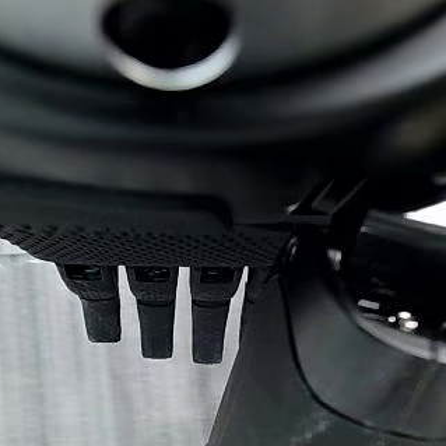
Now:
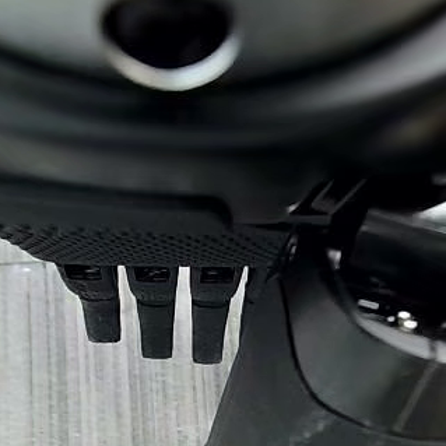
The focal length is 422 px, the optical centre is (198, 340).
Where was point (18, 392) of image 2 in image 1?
out of view
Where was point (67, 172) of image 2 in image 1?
on the gripper
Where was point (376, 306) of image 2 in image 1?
on the gripper
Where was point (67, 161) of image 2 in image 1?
on the gripper
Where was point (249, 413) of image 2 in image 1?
on the gripper
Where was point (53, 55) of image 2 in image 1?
on the gripper
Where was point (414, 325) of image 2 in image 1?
on the gripper
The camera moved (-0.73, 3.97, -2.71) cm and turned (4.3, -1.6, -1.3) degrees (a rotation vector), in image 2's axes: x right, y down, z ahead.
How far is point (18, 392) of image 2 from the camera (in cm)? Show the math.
Same point in image 1: out of view, so can't triangulate
Estimated depth ~ 62.3 cm
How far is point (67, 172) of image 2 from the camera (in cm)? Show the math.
Same point in image 1: it moves with the camera, so can't triangulate
Estimated depth ~ 5.5 cm
